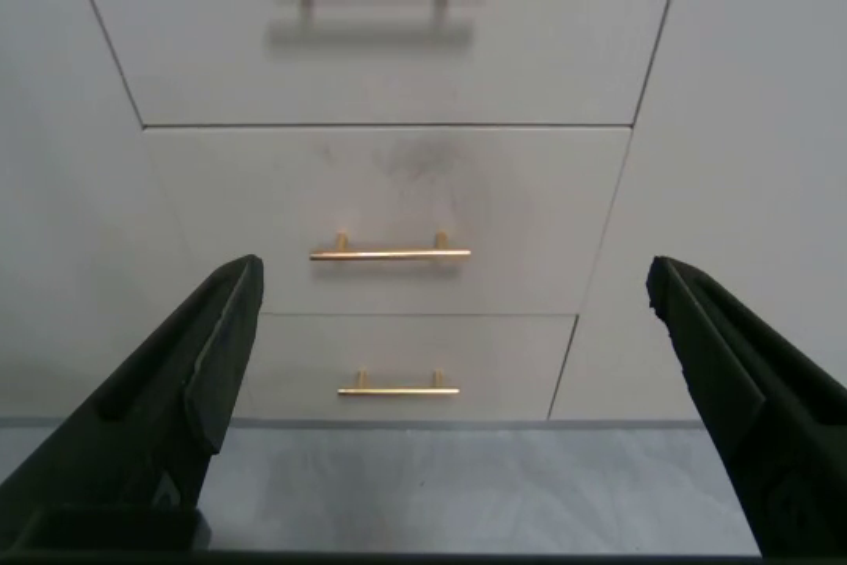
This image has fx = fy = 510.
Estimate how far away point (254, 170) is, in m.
0.431
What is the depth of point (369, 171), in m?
0.430
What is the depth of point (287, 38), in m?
0.351
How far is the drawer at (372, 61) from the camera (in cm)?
36.2
